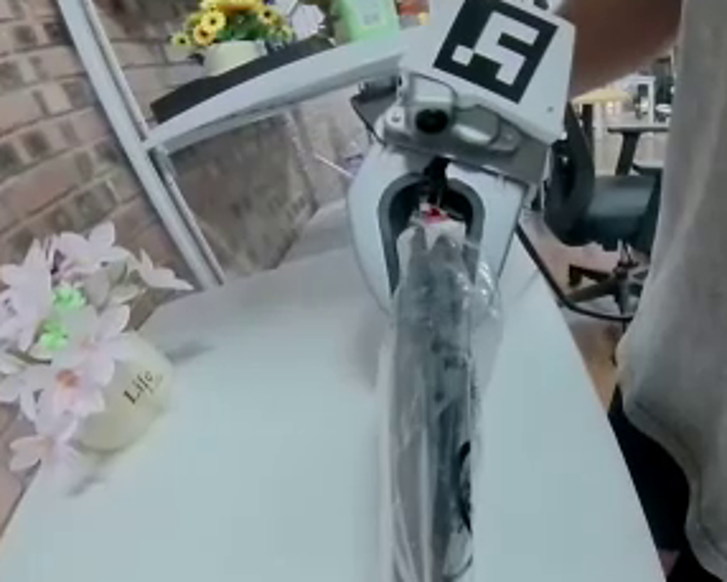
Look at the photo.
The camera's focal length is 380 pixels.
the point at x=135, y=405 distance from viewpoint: 14 inches.
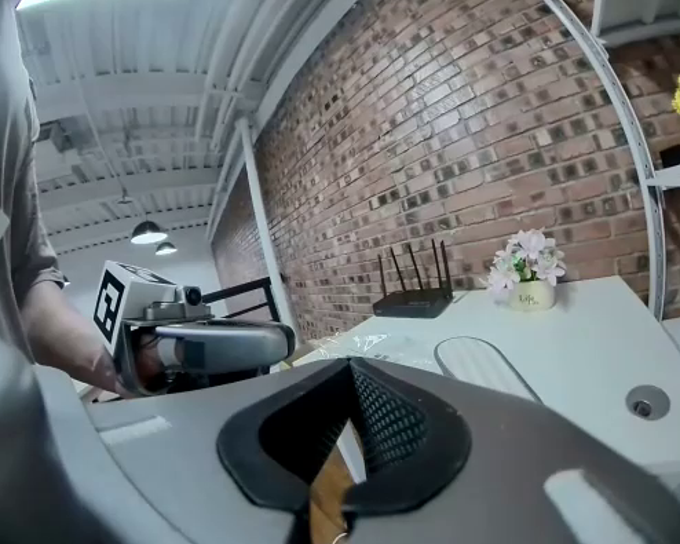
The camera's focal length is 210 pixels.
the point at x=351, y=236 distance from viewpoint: 45 inches.
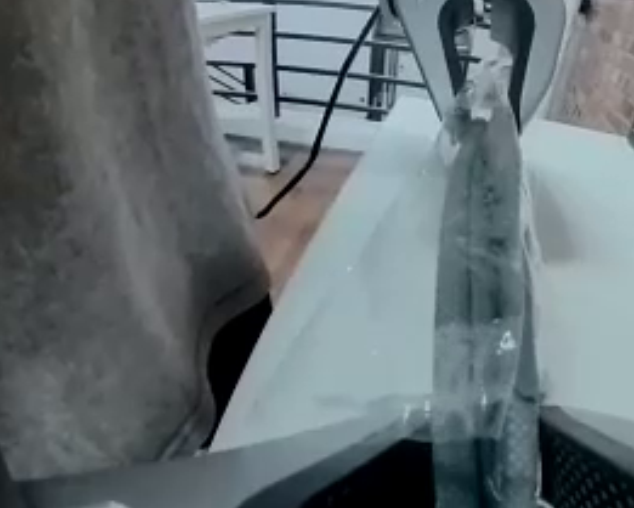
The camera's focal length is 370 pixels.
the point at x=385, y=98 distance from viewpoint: 77 inches.
